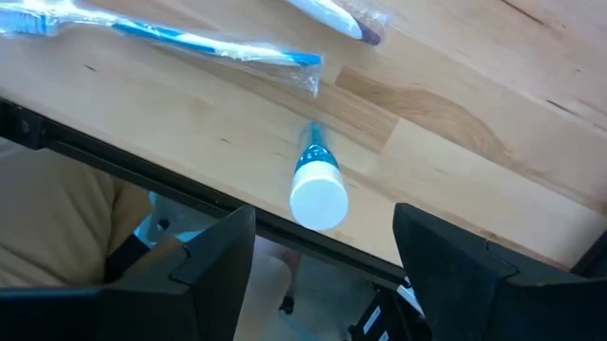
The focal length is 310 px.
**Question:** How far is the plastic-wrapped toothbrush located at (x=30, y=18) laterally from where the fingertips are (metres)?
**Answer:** Left by 0.169 metres.

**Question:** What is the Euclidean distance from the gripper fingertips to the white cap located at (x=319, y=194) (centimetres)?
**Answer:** 2.1 centimetres.

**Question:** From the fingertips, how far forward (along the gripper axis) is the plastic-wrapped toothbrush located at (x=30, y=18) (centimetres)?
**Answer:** 10.2 centimetres.

